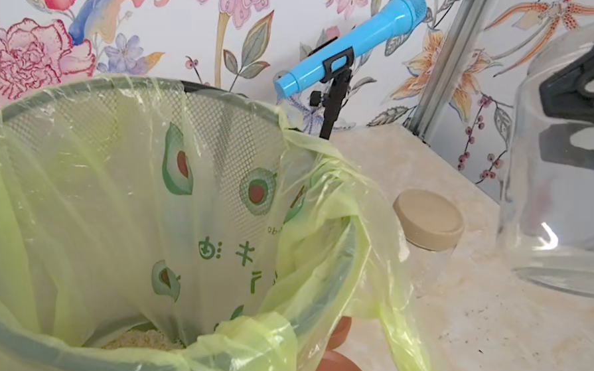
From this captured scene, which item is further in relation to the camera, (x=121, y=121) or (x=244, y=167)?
(x=244, y=167)

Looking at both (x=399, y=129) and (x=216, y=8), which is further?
(x=399, y=129)

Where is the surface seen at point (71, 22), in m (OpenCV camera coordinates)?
(-0.277, -0.187, 0.519)

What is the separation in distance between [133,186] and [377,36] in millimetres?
413

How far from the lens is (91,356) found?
16.0 cm

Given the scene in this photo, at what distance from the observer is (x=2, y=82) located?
1.670 feet

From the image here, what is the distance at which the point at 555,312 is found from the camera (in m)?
0.659

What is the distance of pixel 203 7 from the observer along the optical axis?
1.994 ft

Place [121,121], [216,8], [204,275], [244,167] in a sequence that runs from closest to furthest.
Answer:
[121,121], [244,167], [204,275], [216,8]

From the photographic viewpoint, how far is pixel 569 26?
79.5 centimetres

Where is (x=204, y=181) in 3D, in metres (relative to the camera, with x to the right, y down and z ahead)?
(-0.077, -0.003, 0.359)

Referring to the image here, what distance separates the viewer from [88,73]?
56.3cm

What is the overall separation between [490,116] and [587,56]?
2.510 feet

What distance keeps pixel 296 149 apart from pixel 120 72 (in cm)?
38.7

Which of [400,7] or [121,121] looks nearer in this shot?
[121,121]

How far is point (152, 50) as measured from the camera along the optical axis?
1.965ft

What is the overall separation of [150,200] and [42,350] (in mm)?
206

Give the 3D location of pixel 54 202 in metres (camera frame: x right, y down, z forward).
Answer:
(-0.177, 0.011, 0.301)

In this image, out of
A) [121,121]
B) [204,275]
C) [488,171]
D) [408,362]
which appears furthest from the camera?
[488,171]

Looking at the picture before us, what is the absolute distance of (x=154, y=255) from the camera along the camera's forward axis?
0.378 metres

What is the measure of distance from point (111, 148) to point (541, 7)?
77.0 cm

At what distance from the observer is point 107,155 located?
0.327 meters

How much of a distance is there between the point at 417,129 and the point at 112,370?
0.937 meters
